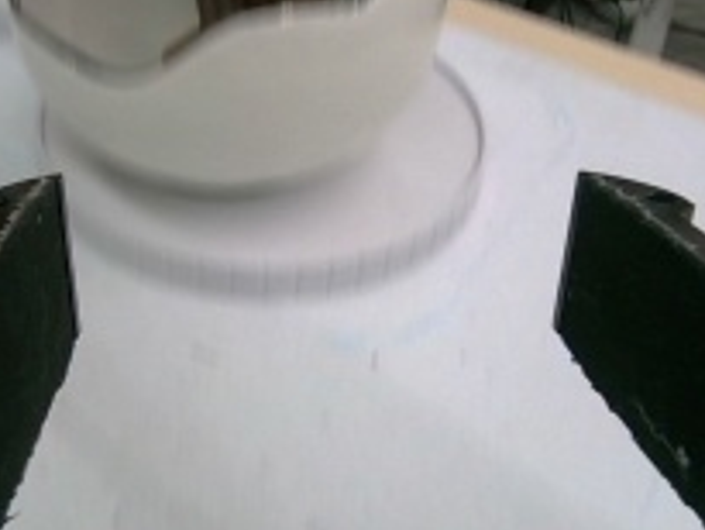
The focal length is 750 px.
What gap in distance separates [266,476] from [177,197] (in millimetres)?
99

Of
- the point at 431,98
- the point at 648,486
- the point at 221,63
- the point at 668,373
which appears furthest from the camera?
the point at 431,98

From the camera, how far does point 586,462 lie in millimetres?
204

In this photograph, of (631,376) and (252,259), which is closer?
(631,376)

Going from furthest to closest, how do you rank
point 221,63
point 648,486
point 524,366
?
point 524,366 > point 648,486 > point 221,63

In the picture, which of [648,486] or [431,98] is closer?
[648,486]

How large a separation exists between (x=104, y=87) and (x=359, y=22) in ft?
0.22

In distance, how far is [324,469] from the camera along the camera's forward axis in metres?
0.19

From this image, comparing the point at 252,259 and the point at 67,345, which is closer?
the point at 67,345

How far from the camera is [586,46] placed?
14.91 inches

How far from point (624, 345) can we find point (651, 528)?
11.6 centimetres

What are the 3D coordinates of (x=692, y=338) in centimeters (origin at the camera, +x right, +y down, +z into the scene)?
(3.7, 0.8, 8.6)

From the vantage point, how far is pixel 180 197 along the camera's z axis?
240 millimetres

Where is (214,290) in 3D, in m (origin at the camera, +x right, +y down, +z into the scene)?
(-0.043, 0.008, 0.228)

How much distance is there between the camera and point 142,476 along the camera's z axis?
0.18m

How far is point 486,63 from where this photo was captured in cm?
34.6

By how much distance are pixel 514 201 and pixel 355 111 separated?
94mm

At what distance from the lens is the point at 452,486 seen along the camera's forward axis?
0.19m

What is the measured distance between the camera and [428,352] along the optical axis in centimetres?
22.4

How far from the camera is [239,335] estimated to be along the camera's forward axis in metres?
0.22

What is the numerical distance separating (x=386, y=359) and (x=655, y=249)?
13.3cm

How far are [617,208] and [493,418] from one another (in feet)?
0.40

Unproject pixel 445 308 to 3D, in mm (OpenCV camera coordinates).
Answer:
(28, 13, 237)
